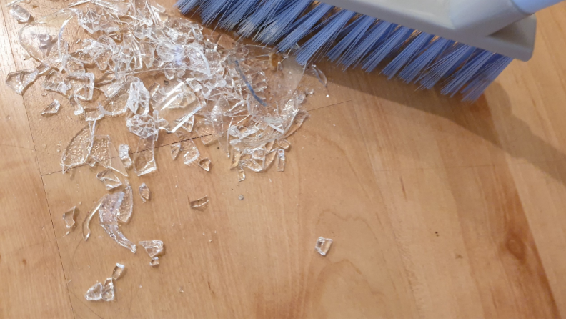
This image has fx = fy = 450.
how far away is the glass shard at (112,219) from the camera in this shot
Answer in cm. Tell me briefly. Answer: Looks like 31.0 cm.
What is the longest measurement of the glass shard at (112,219) in cm? Tell me briefly. Answer: I make the glass shard at (112,219) about 4.3 cm.
